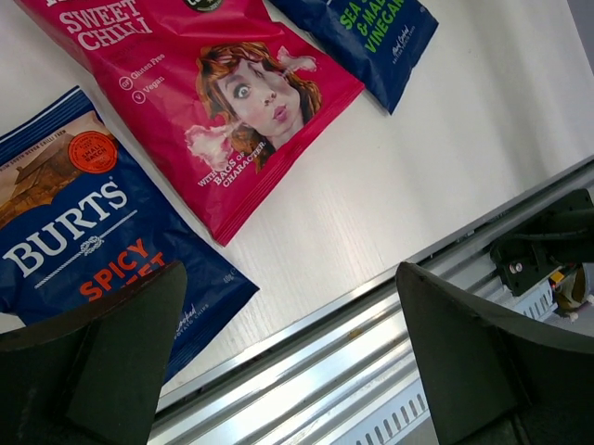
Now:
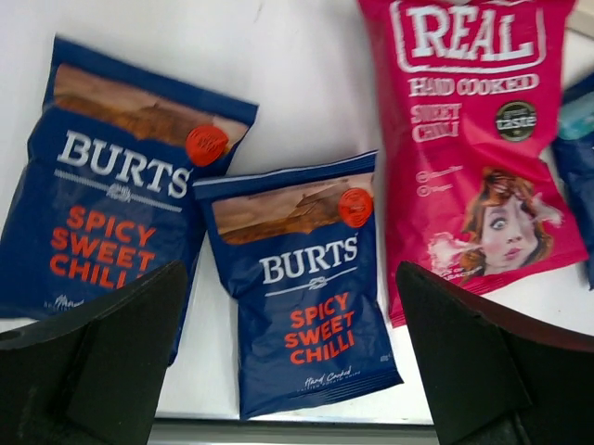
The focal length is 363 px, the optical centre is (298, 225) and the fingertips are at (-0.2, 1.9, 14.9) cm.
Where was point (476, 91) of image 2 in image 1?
out of view
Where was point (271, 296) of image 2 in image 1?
[43, 285]
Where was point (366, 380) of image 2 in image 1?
[224, 310]
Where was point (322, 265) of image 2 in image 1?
[86, 226]
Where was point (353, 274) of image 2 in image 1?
[135, 218]
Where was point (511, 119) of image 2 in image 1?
out of view
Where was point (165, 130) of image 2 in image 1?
out of view
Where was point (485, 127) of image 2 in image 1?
[179, 10]
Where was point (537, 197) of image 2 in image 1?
[284, 55]
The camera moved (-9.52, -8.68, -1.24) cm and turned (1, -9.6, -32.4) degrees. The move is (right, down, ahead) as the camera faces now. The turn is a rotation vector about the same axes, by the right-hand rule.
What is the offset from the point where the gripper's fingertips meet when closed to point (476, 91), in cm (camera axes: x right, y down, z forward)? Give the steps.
Same point in image 1: out of view, so can't triangulate
Estimated depth ≈ 27.4 cm
Right of the camera ≈ 13.6 cm
Down from the camera ≈ -10.3 cm
Offset = (right, down, depth) − fingertips = (13.6, -10.3, 27.4) − (-0.2, 1.9, 14.9) = (13.8, -12.2, 12.5) cm
Between the fingers? no
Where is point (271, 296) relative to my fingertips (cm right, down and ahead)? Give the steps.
Same point in image 1: (43, 285)
Lens distortion: small
Without the rotation = (43, 285) rotated by (-1, 9.6, 32.4) degrees = (128, 169)
Shift in x = 128 − 271 = -143 px
Pixels from centre = 128 − 298 = -170 px
Depth = (focal length × move right − pixels from centre × move ahead) / shift = (363 × (-9.52) − (-170) × (-1.24)) / (-143) = (-3455.76 − 210.8) / (-143) = -3666.56 / (-143) = 25.6 cm
Right of the camera = (x − centre x) × depth / focal length = (271 − 298) × 25.6 / 363 = -1.9 cm
Down from the camera = (y − centre y) × depth / focal length = (296 − 225) × 25.6 / 363 = 5.0 cm
Offset = (right, down, depth) − fingertips = (-1.9, 5.0, 25.6) − (-0.2, 1.9, 14.9) = (-1.7, 3.1, 10.7) cm
Between the fingers? no
